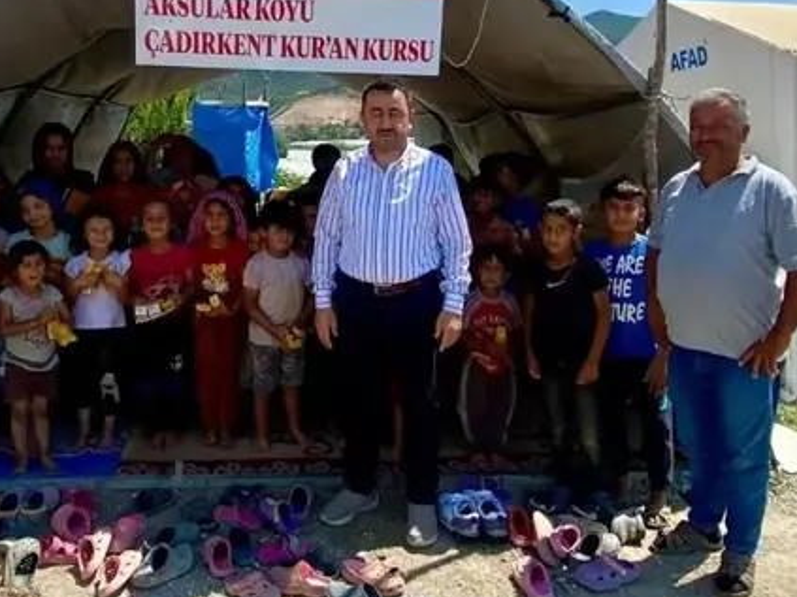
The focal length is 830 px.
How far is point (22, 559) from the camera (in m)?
3.47
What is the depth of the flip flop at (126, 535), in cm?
376.1
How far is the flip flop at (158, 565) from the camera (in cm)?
352.2
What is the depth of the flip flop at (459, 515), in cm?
387.6
